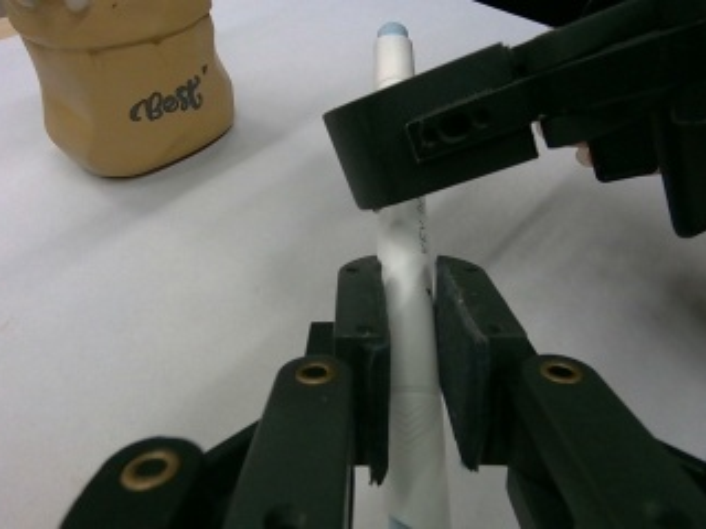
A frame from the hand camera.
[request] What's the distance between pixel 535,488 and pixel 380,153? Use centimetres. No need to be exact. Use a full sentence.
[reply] Pixel 535,488 and pixel 380,153 sit about 7 cm from each other.
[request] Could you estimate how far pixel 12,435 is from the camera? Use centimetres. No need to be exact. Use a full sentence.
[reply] The estimated depth of pixel 12,435 from the camera is 15 cm.
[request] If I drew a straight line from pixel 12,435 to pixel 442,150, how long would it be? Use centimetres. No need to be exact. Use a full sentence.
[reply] The Euclidean distance from pixel 12,435 to pixel 442,150 measures 15 cm.
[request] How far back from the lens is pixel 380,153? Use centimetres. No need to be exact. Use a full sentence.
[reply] The camera is separated from pixel 380,153 by 10 cm.
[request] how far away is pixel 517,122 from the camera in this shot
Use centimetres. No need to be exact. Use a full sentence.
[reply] Measured from the camera, pixel 517,122 is 9 cm away.
